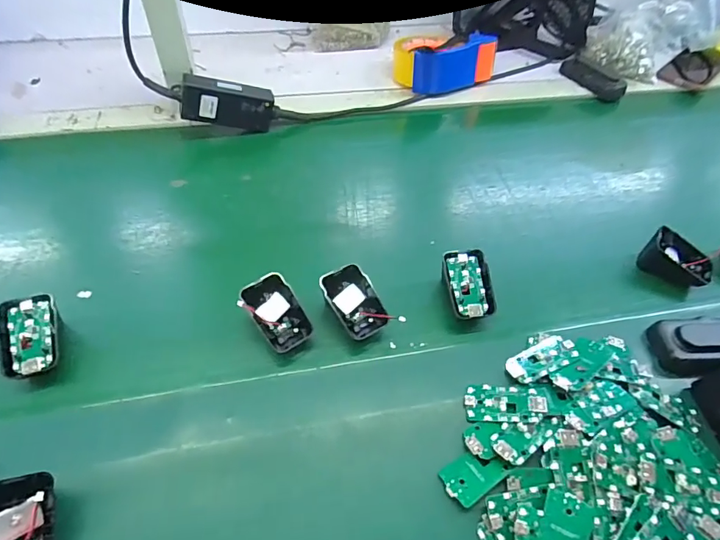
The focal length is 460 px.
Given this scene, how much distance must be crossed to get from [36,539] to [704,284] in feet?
2.098

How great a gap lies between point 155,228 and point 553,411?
1.498 feet

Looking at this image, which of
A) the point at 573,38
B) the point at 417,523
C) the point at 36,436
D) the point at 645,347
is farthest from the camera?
the point at 573,38

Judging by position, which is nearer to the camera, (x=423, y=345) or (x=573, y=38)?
(x=423, y=345)

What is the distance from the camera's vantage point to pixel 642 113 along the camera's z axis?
2.578ft

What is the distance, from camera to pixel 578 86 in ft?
2.469

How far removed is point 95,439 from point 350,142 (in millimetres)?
547

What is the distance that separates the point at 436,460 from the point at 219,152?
50.7 cm

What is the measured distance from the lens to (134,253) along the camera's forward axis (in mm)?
502

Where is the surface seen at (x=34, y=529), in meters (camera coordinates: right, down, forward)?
(-0.220, 0.176, 0.308)

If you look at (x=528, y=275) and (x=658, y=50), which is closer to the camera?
(x=528, y=275)

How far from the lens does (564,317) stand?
541mm

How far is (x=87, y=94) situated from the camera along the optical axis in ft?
2.246

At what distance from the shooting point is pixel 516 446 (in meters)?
0.359

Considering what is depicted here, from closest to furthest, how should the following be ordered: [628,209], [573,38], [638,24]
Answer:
[628,209] → [638,24] → [573,38]

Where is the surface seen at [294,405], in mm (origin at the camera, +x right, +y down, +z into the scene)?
(-54, 113, 378)

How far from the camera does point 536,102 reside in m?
0.775

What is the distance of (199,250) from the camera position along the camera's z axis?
515 mm

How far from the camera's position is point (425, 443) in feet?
1.199

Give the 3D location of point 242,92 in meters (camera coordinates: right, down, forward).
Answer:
(-0.153, -0.231, 0.593)

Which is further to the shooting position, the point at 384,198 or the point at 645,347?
the point at 384,198

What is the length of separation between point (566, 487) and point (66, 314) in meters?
0.461

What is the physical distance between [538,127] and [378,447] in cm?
66.5
